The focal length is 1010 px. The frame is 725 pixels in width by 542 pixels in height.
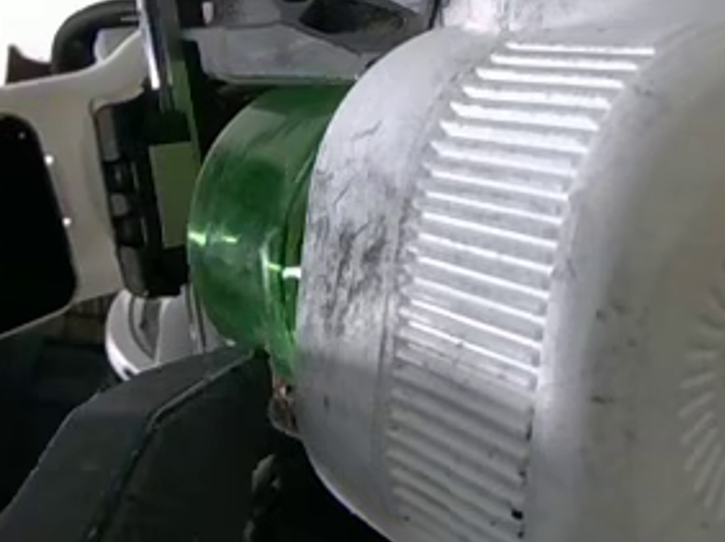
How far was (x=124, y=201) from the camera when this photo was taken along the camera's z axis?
0.195 m

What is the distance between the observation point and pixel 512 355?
78mm

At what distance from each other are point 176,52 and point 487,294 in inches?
4.83

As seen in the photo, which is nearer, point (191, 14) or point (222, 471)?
point (222, 471)

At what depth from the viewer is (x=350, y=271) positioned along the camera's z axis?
9.6cm

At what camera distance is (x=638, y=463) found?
7.5 centimetres

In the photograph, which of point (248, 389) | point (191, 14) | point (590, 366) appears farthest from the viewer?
point (191, 14)

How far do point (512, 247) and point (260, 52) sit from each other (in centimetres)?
11.5

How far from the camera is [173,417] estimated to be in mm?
82

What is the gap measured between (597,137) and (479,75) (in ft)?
0.060

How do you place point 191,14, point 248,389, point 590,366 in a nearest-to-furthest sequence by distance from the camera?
point 590,366 → point 248,389 → point 191,14

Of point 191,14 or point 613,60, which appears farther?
point 191,14

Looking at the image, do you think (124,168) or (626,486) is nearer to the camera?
(626,486)

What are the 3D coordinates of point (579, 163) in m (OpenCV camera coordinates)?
(0.016, -0.008, 0.074)

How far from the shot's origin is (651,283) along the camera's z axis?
0.072 metres

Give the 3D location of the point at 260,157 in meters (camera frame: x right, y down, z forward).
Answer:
(-0.013, -0.014, 0.132)

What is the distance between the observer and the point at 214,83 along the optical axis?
19.2 centimetres

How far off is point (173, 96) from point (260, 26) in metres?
0.020

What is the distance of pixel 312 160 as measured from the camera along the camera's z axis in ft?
0.391

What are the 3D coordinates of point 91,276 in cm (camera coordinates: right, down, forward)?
(-5.1, 0.1, 20.4)

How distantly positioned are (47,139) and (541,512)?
0.144m

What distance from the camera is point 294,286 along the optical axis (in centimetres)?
11.1
